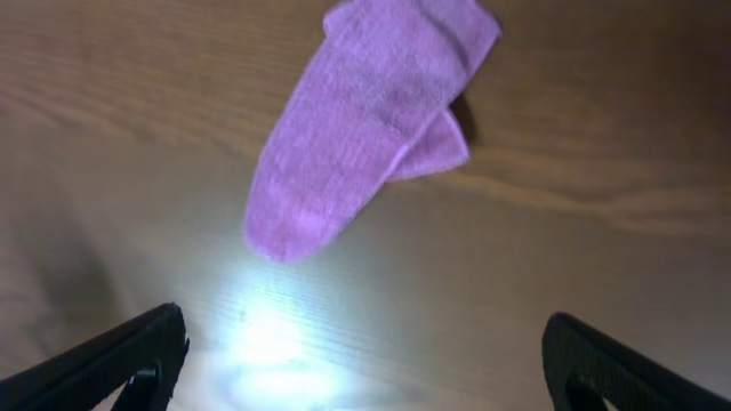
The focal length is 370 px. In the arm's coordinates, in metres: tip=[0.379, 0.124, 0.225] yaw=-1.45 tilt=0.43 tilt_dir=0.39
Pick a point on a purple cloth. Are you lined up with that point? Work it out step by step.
Purple cloth: pixel (392, 67)
Where the gripper would land: (394, 240)
Offset right in the image: about -0.002 m
Offset up in the image: about 0.138 m
Image right, in the arm's axes = (cos(yaw), sin(yaw)) = (cos(-1.45), sin(-1.45)) = (0.121, -0.993)
Image up, in the arm's axes = (-sin(yaw), cos(yaw)) = (0.993, 0.121)
Move = offset right * image right + offset up * image up = -0.002 * (0.121, -0.993) + 0.138 * (0.993, 0.121) = (0.137, 0.019) m
Target = tip + move = (0.379, 0.124) + (0.137, 0.019) = (0.516, 0.143) m
Length of the move = sqrt(0.137^2 + 0.019^2) = 0.138 m
Lined up (within 0.02 m)? 0.138 >= 0.02, so no
